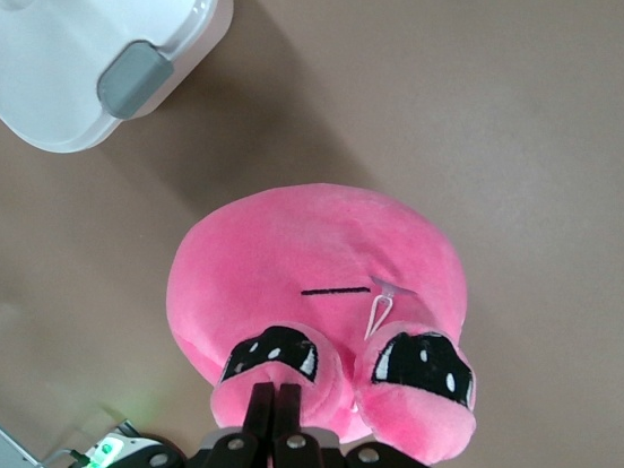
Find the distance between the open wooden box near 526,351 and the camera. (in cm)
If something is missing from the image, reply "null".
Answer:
null
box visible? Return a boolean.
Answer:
true
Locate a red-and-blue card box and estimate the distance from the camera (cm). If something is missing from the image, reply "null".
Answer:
null
